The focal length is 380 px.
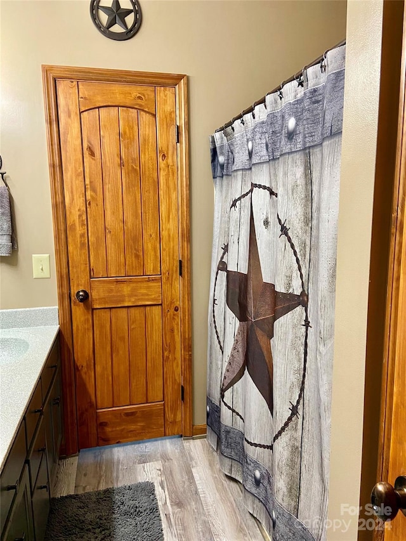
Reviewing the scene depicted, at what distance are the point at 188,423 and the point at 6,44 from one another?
8.07 ft

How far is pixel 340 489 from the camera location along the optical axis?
35.1 inches

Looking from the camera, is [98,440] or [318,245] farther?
[98,440]

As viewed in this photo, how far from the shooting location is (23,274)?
220 centimetres

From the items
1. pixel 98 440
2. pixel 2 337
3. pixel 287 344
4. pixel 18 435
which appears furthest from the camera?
pixel 98 440

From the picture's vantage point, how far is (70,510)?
6.31 feet

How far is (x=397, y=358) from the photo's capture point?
2.34ft

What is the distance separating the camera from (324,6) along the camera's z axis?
2389 millimetres

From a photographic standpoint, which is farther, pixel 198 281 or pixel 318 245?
pixel 198 281

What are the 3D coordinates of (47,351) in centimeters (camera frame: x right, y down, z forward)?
(-75, 39, 185)

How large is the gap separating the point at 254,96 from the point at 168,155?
0.65m

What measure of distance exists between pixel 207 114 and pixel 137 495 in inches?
86.2

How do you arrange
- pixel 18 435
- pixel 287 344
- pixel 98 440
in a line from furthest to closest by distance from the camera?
1. pixel 98 440
2. pixel 287 344
3. pixel 18 435

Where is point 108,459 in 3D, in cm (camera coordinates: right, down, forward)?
(-58, 116, 236)

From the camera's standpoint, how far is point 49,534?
1.77 metres

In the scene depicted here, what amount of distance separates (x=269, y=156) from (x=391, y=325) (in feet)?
3.43

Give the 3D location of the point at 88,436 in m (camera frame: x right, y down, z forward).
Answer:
(-0.72, 1.04, 2.41)

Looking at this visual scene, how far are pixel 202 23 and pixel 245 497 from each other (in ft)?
8.57

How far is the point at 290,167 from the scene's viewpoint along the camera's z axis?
1430 millimetres

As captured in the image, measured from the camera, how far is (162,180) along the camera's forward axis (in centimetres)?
232

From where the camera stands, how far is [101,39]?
6.96ft

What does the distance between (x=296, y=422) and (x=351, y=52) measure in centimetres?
122

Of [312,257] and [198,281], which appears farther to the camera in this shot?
[198,281]
